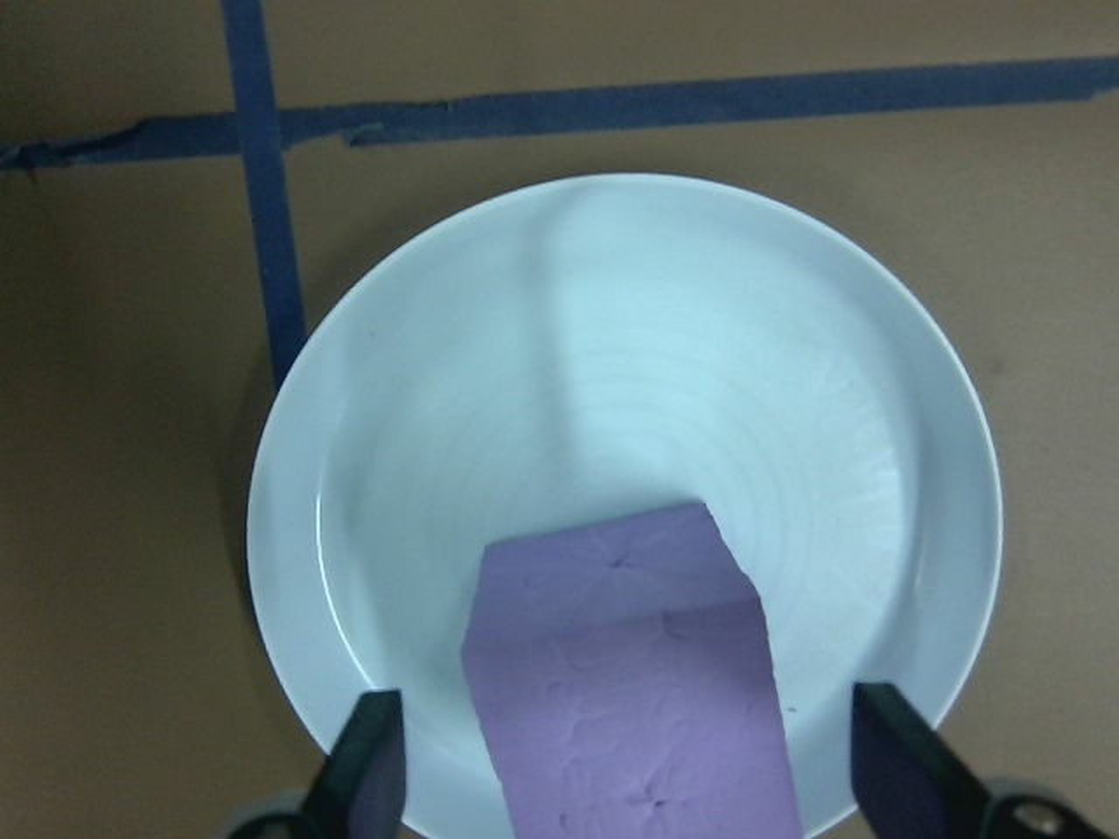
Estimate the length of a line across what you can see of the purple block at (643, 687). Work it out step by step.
Actual span ≈ 6.1 cm
Edges: (478, 716), (771, 666)
Apparent span = √((771 − 478)² + (716 − 666)²) = 297 px
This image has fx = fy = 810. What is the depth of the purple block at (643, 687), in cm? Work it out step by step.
Distance = focal length × actual span / apparent span = 810 × 6.1 / 297 = 16.6 cm
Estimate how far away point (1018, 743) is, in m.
0.244
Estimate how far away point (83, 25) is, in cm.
20.2
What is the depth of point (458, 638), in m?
0.230
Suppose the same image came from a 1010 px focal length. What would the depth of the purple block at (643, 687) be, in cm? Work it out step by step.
Distance = focal length × actual span / apparent span = 1010 × 6.1 / 297 = 20.7 cm
